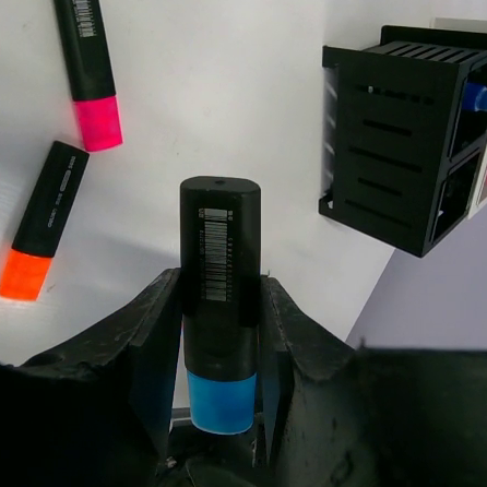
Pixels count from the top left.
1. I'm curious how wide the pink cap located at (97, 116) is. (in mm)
25 mm.
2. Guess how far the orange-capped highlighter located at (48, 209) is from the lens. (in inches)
10.4 in.
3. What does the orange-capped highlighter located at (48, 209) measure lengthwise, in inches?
4.1 in.
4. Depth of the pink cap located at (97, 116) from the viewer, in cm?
26.2 cm.
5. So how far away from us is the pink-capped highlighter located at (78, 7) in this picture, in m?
0.232 m.
